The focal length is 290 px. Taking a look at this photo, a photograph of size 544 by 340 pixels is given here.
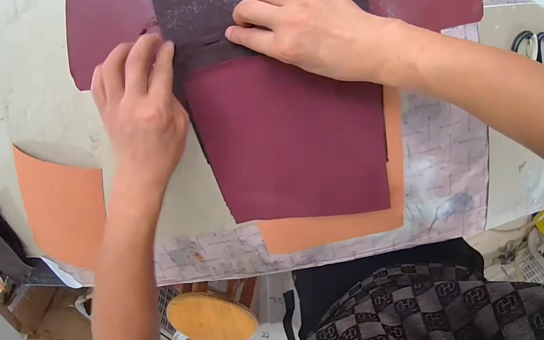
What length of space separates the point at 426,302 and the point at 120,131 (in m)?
0.334

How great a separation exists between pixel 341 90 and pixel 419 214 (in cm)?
23.6

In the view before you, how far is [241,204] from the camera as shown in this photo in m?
0.399

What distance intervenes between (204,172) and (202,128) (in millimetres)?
63

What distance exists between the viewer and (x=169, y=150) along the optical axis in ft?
0.906

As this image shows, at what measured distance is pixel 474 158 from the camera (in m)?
0.358

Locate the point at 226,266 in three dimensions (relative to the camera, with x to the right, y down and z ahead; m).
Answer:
(-0.078, 0.157, 0.463)

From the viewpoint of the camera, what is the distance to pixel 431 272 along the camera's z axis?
40.3cm

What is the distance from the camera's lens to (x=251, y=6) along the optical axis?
231 millimetres

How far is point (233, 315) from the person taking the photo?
0.781 metres

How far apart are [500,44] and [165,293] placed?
6.004 feet

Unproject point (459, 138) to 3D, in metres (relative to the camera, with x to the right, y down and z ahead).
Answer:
(0.259, -0.047, 0.347)

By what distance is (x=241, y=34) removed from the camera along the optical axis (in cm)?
26.7

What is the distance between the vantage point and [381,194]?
0.368 meters

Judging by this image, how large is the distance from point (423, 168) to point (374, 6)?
229 millimetres

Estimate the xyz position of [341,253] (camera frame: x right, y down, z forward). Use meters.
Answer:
(0.108, 0.133, 0.441)

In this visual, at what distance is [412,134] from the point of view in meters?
0.351

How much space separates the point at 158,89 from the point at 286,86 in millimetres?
138
